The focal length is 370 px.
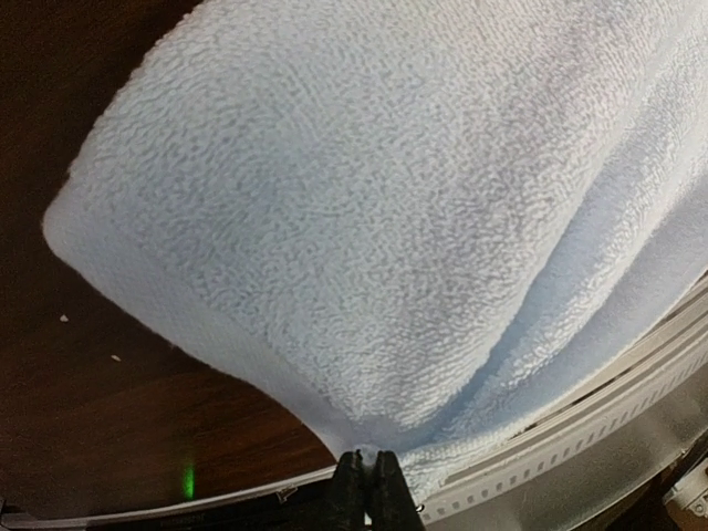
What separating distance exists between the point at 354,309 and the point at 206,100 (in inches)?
2.59

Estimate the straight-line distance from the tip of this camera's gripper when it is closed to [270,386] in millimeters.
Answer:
38

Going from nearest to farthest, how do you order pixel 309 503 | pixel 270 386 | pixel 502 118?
pixel 502 118 < pixel 270 386 < pixel 309 503

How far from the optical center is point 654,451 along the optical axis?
13.89 inches

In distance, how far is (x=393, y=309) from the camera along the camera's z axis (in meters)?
0.10

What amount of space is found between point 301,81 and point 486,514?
0.33 meters

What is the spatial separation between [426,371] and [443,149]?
0.07 meters

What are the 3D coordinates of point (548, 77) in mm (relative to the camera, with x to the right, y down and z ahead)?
(48, -52, 79)

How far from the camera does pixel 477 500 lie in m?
0.23

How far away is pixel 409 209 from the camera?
9.3 cm

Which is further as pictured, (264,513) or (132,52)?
(264,513)

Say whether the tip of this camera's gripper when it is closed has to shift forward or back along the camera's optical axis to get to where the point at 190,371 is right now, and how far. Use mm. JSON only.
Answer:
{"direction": "forward", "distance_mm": 22}

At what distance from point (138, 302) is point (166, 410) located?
0.189 ft

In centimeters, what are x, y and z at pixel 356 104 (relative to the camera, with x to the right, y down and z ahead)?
(-0.1, -3.8, 7.7)

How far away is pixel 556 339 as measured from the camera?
12.5cm

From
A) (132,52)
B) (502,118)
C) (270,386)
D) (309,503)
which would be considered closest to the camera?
(132,52)

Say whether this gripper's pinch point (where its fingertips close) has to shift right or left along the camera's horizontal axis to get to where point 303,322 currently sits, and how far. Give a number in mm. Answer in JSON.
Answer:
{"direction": "left", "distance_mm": 18}

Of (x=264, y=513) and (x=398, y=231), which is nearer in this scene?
(x=398, y=231)

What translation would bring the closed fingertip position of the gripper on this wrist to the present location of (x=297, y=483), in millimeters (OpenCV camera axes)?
(-35, 52, 74)

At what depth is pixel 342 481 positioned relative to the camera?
0.249 ft

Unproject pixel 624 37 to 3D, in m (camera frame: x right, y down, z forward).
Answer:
(0.074, -0.068, 0.073)

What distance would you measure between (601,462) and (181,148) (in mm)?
399

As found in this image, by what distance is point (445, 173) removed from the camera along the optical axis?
8.9 cm

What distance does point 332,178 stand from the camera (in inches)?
3.38

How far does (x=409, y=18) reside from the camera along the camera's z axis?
6.8 cm

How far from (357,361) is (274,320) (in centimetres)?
2.7

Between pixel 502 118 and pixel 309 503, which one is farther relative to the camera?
pixel 309 503
